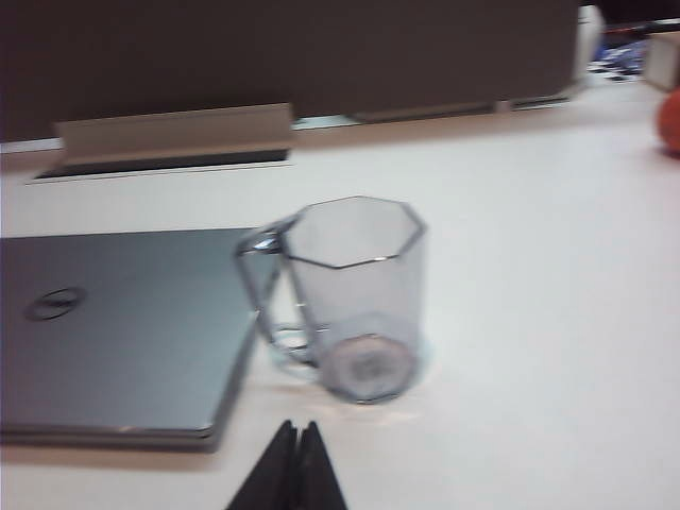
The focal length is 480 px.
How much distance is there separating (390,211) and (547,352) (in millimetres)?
139

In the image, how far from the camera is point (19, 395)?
0.968 ft

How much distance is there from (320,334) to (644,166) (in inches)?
17.97

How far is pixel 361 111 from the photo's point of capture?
74.5cm

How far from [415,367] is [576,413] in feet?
0.304

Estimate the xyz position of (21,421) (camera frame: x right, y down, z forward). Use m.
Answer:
(-0.186, 0.096, 0.278)

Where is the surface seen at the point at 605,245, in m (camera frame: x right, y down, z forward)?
(0.217, -0.006, 0.407)

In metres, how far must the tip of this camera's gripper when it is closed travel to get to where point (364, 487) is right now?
0.168

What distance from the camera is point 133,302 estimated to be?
368 millimetres

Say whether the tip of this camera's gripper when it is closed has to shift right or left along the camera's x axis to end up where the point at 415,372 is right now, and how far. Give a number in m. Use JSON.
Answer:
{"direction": "right", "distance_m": 0.053}

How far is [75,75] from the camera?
730 mm

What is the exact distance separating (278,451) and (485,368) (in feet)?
0.786

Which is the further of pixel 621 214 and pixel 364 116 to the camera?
pixel 364 116

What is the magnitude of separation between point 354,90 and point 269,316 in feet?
1.546

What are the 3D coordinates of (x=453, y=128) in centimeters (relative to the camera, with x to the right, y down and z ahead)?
(15.6, -18.3, 70.7)

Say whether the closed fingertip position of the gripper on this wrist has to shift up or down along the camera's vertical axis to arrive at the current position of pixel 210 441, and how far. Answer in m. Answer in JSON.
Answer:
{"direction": "down", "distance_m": 0.066}

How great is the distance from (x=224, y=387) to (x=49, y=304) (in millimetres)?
185

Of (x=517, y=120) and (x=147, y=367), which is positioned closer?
(x=147, y=367)

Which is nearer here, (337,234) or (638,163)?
(337,234)

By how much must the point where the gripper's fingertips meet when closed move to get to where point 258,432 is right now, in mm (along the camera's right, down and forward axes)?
(-41, 66, 182)

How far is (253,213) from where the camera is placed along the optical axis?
1.733ft

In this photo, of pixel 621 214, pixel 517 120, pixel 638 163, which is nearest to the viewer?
pixel 621 214

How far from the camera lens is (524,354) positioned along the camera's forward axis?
1.017 feet

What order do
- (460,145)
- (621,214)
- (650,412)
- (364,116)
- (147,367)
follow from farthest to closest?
(364,116), (460,145), (621,214), (147,367), (650,412)

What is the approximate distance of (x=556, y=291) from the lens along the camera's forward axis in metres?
0.362

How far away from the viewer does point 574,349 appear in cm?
30.9

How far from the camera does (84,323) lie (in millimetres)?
351
